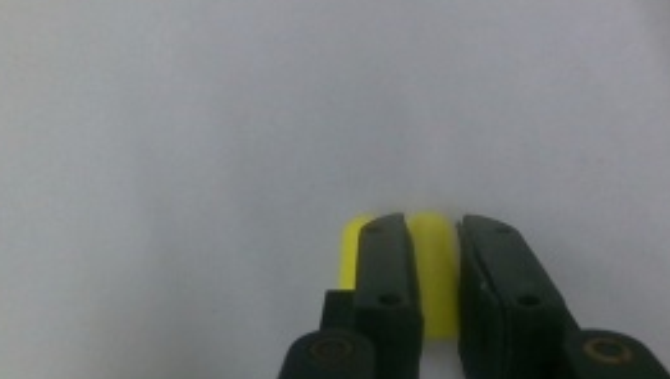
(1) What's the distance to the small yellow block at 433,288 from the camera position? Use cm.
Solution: Maybe 9.1 cm.
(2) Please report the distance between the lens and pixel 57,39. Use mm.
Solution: I'd estimate 148 mm.
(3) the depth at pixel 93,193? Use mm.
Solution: 137 mm, roughly.
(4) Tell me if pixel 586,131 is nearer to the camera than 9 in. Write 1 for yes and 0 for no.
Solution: 1
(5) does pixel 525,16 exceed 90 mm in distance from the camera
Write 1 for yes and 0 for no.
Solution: 1
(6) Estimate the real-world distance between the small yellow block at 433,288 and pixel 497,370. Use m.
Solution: ~0.022 m
